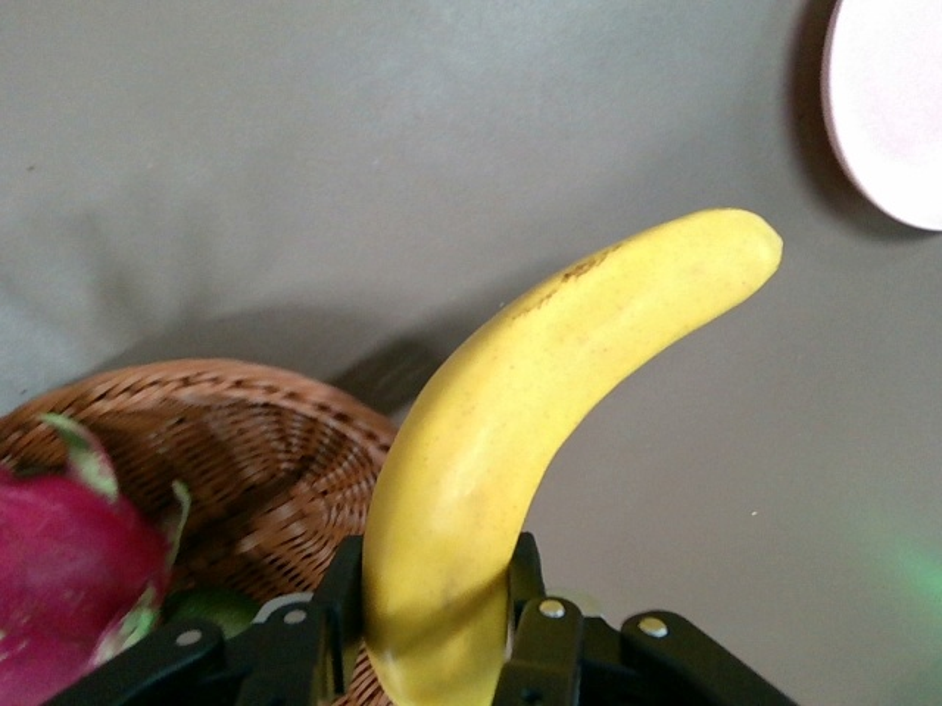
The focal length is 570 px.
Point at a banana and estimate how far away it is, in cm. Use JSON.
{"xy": [492, 418], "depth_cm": 13.2}
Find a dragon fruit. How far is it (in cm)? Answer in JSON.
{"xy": [86, 565], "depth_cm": 22.7}
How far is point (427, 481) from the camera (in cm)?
12.8
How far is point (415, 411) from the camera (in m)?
0.141
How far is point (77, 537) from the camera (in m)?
0.229
